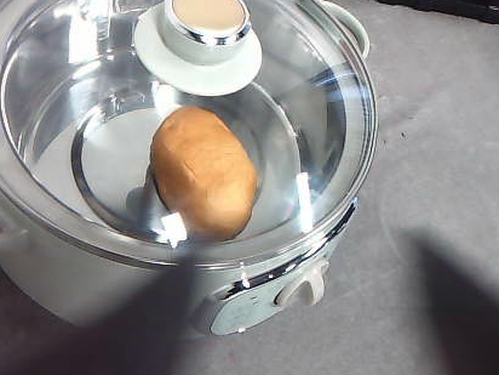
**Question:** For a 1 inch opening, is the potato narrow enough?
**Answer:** Nope.

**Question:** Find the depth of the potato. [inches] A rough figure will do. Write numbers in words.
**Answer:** Thirteen inches.

